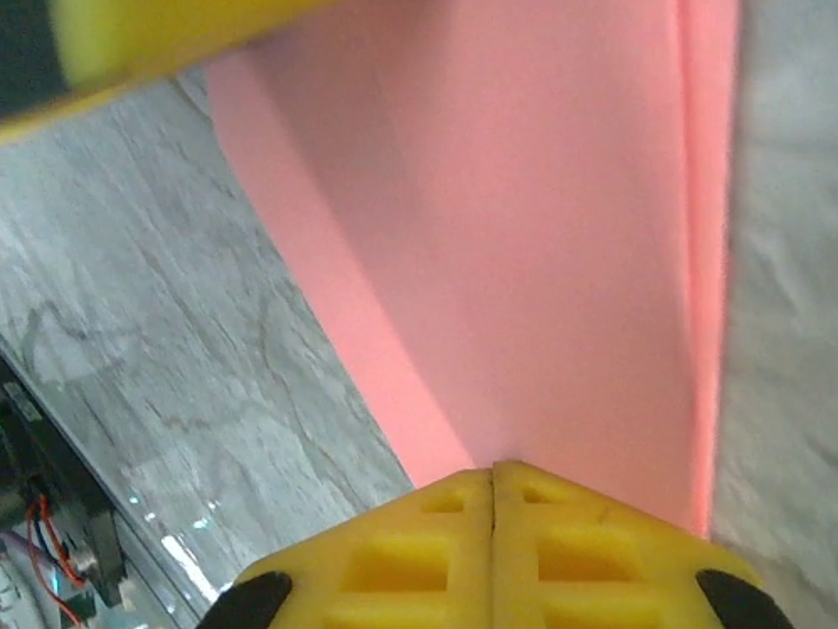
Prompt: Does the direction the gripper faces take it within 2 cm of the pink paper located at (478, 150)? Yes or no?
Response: No.

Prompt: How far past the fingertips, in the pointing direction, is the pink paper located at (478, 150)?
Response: ~1 cm.

